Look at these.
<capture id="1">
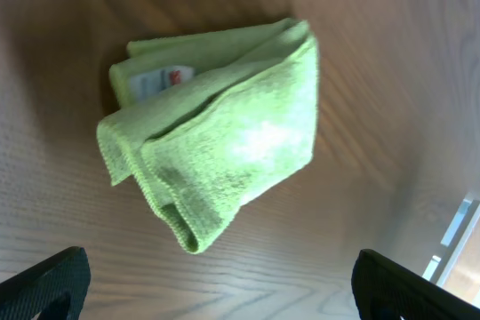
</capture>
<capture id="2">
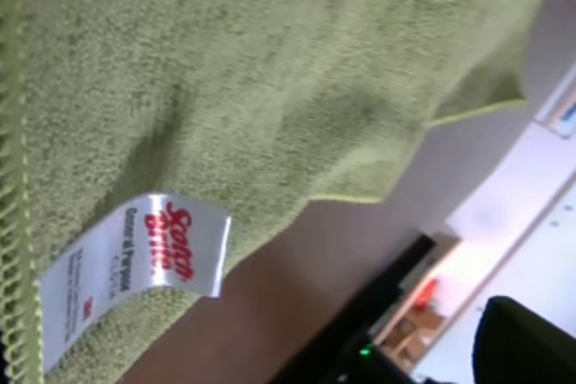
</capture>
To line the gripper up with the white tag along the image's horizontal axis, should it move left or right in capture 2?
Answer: left
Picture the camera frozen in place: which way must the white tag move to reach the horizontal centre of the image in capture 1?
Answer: right
